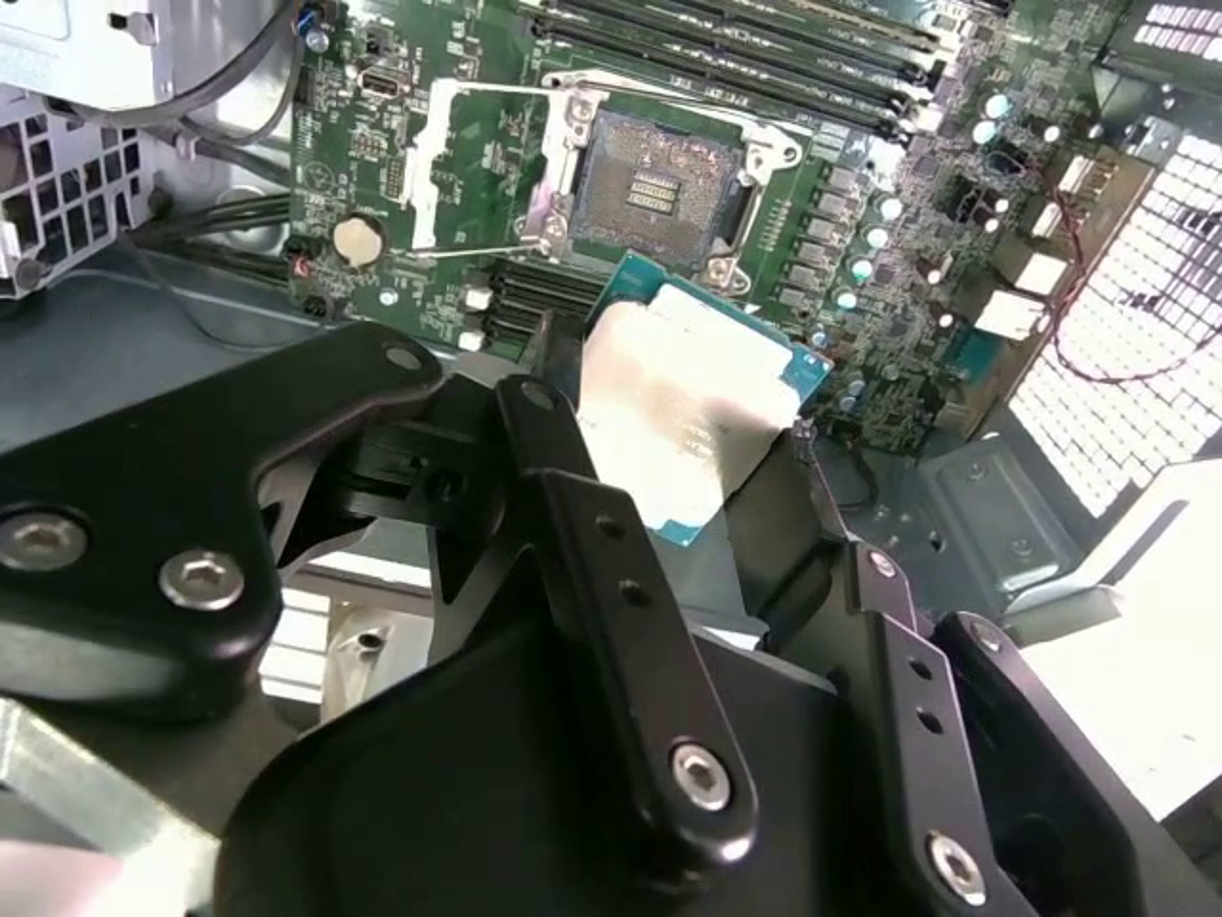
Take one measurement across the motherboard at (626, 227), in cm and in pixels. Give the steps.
Actual size ≈ 30.1 cm
Edge pixels: (293, 227), (1032, 227)
Size in the image = 1032 - 293 = 739 px
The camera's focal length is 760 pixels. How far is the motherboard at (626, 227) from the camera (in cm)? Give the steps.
Distance from the camera = focal length · actual size / size in the image = 760 · 30.1 / 739 = 31.0 cm
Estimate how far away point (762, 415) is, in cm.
14.6
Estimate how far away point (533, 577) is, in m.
0.087
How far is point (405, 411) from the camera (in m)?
0.100
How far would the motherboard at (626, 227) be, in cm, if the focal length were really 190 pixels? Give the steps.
Distance from the camera = focal length · actual size / size in the image = 190 · 30.1 / 739 = 7.7 cm
